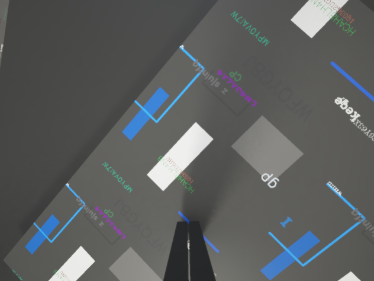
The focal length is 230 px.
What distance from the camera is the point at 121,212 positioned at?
0.11 meters

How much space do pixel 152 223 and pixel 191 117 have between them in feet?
0.18

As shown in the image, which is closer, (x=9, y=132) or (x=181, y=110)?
(x=181, y=110)

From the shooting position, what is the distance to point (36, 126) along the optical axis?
0.13 meters

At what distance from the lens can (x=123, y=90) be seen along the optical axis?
0.12 meters

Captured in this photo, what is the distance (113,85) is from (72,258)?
0.314 feet

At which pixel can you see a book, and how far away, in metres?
(232, 157), 0.101 metres

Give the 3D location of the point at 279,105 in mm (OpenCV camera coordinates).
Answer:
(38, -15, 95)

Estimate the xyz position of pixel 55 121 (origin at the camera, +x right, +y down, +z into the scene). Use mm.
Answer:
(-75, -11, 131)

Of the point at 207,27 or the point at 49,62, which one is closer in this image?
the point at 207,27

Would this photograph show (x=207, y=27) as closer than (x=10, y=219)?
Yes

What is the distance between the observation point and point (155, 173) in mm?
109

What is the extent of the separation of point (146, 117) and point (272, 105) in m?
0.06

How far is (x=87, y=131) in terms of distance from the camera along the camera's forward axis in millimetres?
127

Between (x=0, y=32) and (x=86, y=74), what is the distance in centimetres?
119.9

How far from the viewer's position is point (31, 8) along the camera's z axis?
127 mm

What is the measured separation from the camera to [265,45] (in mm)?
94

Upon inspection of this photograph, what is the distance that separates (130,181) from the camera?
4.40 inches
